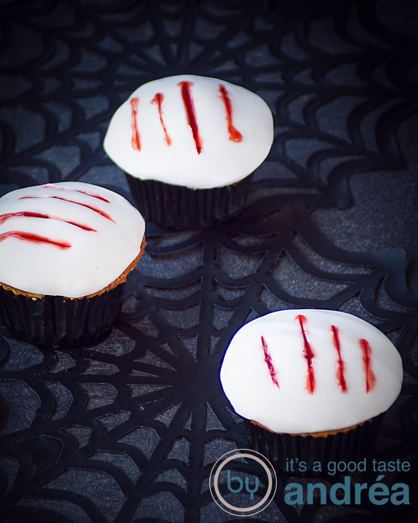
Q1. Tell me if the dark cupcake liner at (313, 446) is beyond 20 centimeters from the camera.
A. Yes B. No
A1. A. Yes

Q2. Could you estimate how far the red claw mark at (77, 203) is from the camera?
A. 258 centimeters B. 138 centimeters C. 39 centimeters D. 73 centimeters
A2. C. 39 centimeters

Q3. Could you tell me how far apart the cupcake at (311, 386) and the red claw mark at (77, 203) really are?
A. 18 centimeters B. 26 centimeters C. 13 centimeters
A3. C. 13 centimeters

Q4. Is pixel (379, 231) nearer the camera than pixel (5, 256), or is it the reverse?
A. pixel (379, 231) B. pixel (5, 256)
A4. B. pixel (5, 256)

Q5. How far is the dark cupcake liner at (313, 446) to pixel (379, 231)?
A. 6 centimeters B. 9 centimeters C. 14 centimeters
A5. C. 14 centimeters

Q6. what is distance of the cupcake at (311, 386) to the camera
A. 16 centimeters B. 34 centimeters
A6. B. 34 centimeters

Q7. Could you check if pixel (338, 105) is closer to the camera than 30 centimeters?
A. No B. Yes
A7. A. No

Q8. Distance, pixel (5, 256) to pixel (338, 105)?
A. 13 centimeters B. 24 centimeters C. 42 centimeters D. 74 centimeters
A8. B. 24 centimeters

